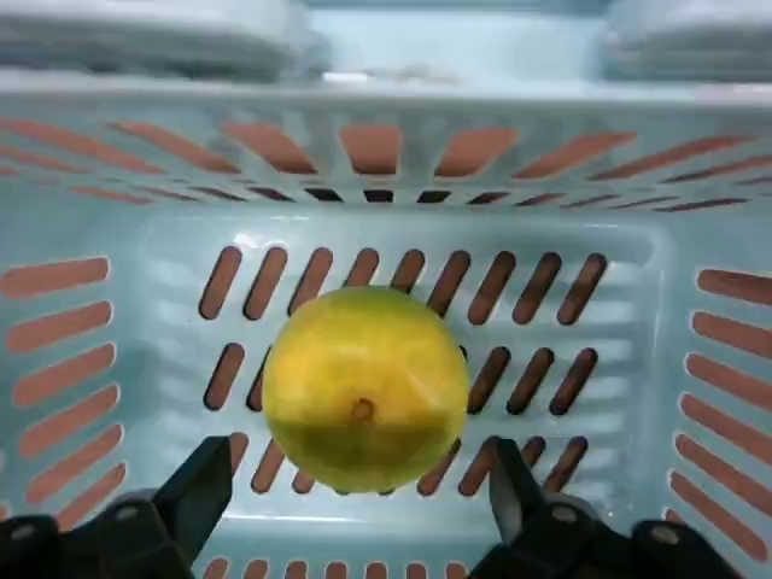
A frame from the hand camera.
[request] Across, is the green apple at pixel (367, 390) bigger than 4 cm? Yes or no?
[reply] Yes.
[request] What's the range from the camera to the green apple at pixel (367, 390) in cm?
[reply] 16.7 cm.
